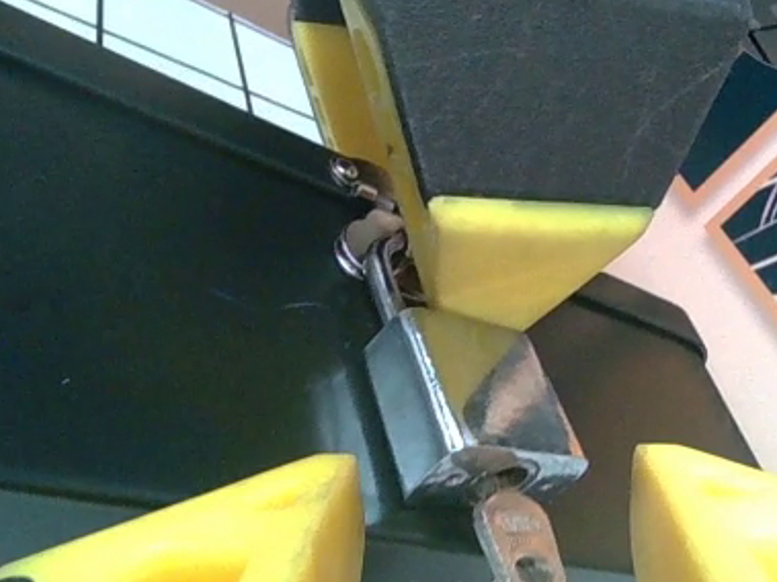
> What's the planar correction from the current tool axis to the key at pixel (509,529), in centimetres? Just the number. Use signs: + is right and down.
[0.3, 2.5]
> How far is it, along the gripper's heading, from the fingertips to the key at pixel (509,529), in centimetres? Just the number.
1.6
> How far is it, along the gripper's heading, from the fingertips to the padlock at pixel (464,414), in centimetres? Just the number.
2.4
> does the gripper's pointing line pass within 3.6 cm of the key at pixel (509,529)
yes
